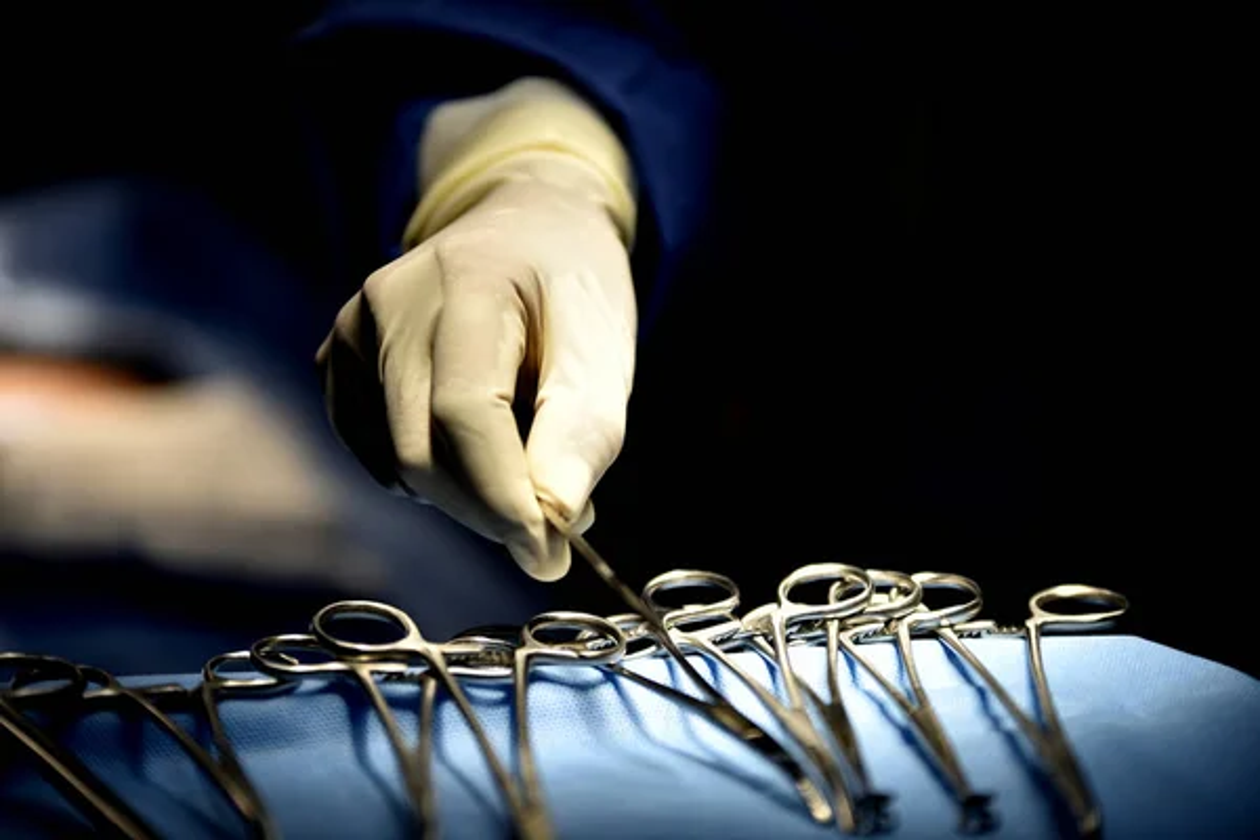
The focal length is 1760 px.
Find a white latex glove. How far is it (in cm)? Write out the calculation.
Location: (498, 324)
Opposite edges: (469, 526), (536, 80)
Size in the image = sqrt((536 - 469)^2 + (526 - 80)^2) = 451 px
Actual size ≈ 17.5 cm
Depth = focal length * actual size / size in the image = 1760 * 17.5 / 451 = 68.3 cm
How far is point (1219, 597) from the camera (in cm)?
88.4
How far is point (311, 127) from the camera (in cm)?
88.3
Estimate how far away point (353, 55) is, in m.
0.862
